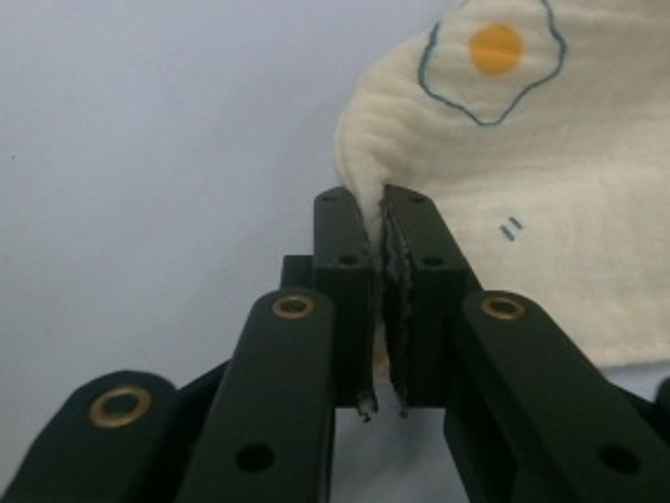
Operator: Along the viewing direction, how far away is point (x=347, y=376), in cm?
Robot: 8.4 cm
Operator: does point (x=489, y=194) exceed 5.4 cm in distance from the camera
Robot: Yes
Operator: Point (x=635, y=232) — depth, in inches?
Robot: 4.7 in
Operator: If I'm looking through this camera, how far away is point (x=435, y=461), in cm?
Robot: 10.0 cm
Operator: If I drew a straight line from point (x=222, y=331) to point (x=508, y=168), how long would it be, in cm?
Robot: 8.0 cm
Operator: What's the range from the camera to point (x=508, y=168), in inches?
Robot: 5.0 in
